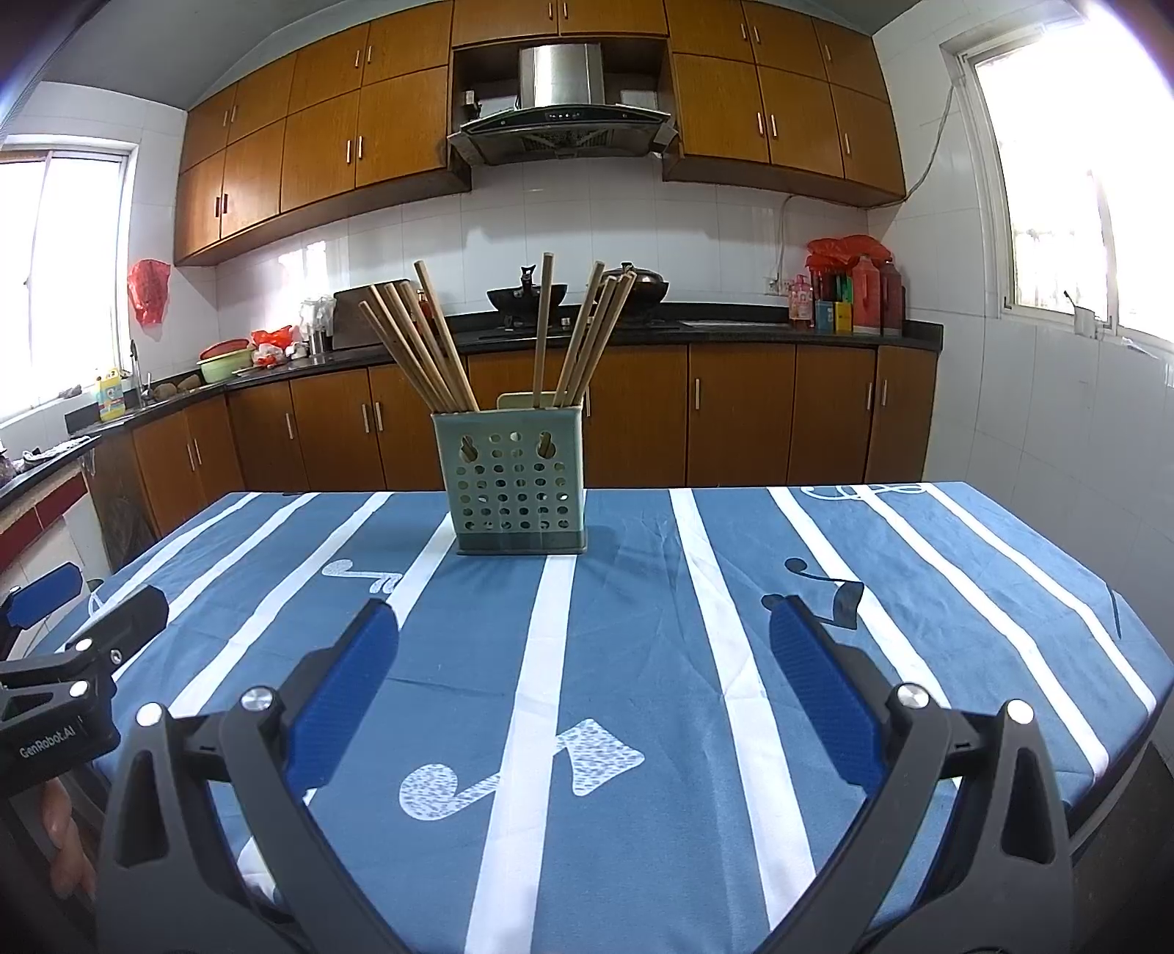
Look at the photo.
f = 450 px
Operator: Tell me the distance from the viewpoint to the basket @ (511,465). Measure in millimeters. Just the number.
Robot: 390
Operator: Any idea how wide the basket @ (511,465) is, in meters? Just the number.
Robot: 0.126
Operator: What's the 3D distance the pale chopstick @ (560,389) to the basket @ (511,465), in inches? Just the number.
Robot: 3.2
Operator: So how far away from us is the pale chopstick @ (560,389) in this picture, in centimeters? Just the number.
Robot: 35.8
